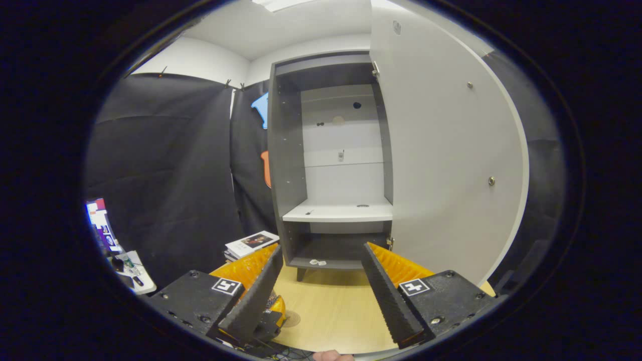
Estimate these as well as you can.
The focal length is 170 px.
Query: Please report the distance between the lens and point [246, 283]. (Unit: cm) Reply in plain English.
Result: Its depth is about 7.7cm.
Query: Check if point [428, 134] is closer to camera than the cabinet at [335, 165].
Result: Yes.
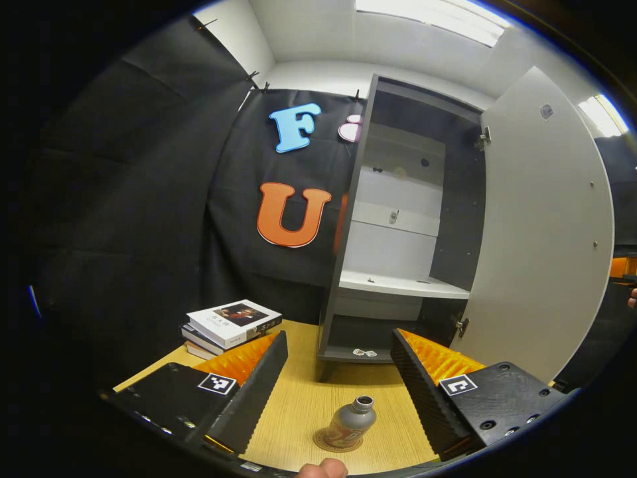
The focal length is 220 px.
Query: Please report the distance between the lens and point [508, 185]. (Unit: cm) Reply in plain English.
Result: Its depth is about 31.8cm.
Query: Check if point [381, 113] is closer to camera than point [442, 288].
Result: No.
